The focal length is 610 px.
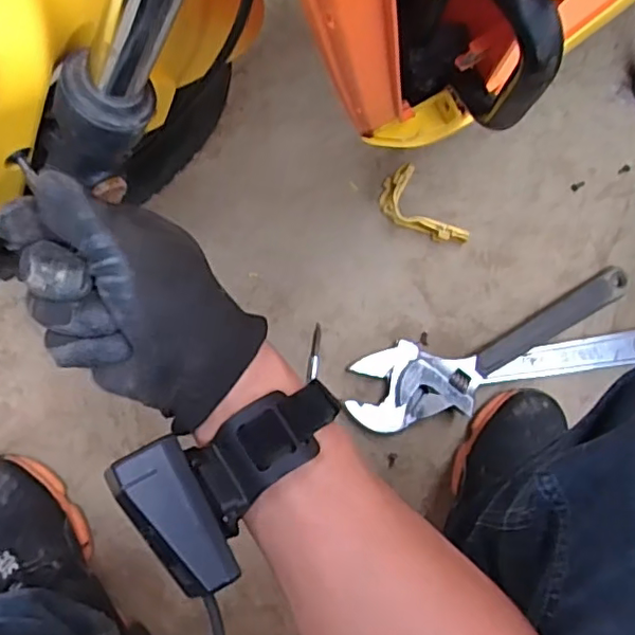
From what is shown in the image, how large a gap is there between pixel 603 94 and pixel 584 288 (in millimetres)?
237

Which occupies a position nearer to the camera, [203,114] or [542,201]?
[203,114]

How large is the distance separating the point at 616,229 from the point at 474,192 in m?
0.168

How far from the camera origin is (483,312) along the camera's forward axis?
0.671m

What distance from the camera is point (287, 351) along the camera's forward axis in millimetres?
646

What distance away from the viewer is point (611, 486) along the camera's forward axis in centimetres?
23.8

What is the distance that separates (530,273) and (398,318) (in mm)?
158

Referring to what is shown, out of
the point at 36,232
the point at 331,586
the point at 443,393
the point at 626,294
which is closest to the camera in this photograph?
the point at 331,586

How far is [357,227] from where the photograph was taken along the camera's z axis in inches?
26.28

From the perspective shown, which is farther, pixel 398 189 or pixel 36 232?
pixel 398 189

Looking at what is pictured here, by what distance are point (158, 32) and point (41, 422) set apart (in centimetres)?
46.9

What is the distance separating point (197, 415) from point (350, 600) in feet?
0.349

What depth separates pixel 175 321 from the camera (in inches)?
10.90

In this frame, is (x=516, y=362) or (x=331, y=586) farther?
(x=516, y=362)

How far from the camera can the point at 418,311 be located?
0.666 metres

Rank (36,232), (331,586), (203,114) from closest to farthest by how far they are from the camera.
(331,586) < (36,232) < (203,114)

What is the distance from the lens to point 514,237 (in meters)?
0.685

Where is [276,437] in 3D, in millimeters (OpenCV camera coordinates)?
(-18, 53, 269)

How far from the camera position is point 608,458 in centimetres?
24.3

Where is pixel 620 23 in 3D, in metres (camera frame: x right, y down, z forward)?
(0.362, -0.351, 0.731)

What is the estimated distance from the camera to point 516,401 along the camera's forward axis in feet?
2.020

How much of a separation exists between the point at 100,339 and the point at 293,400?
94 millimetres

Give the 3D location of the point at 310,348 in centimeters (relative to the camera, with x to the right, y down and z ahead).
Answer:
(-0.7, 3.3, 64.8)
